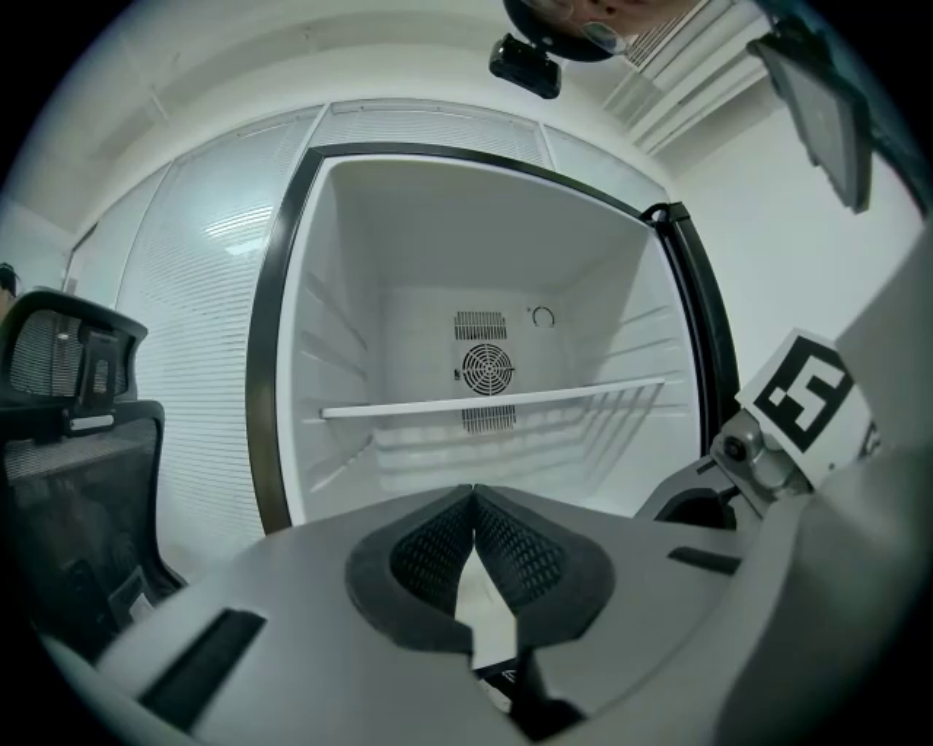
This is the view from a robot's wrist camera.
Input: Estimate depth: the fan grille located at [487, 366].
Output: 13.3 inches
Input: With the gripper opened to 1.7 inches, will the fan grille located at [487, 366] fit between the fingers? (yes/no)
Output: no
